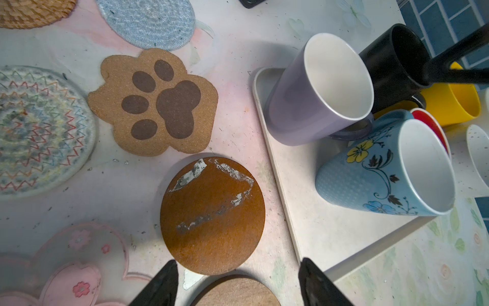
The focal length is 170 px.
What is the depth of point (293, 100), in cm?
17.4
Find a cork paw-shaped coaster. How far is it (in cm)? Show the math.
Location: (153, 103)
Edges: (142, 155), (162, 50)
Size in pixels = sqrt((162 - 142)^2 + (155 - 50)^2) = 107 px
Actual size: about 11.8 cm
Depth = focal length * actual size / size in pixels = 170 * 11.8 / 107 = 18.7 cm
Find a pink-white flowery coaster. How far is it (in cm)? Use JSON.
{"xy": [71, 280], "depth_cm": 13.5}
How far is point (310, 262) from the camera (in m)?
0.089
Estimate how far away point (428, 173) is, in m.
0.165
